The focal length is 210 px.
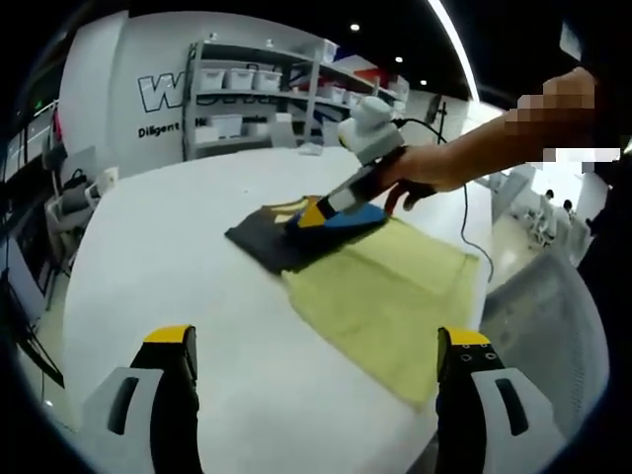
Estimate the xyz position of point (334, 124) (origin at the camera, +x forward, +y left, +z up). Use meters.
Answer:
(2.544, -0.191, 1.504)

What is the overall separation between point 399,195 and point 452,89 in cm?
632.0

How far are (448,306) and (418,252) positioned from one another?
13.9cm

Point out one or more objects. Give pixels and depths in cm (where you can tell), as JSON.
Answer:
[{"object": "cable", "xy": [463, 222]}, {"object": "yellow template sheet", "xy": [380, 297], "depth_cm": 26.6}]

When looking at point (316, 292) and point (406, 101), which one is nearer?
point (316, 292)

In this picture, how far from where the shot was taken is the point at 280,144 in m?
2.134

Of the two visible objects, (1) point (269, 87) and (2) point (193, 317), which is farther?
(1) point (269, 87)

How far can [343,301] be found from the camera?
0.254 meters

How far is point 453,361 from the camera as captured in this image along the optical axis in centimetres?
6.6

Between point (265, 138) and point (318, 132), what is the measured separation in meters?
1.299

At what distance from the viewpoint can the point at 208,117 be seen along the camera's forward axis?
1.821 meters

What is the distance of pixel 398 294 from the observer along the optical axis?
273 millimetres

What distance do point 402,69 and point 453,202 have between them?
5455 mm

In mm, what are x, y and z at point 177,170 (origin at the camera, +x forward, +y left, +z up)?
(698, 597, 277)

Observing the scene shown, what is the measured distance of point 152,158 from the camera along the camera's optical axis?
5.608 feet

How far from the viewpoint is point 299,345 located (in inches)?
7.72

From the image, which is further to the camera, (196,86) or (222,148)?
(222,148)

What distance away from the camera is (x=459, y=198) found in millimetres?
796
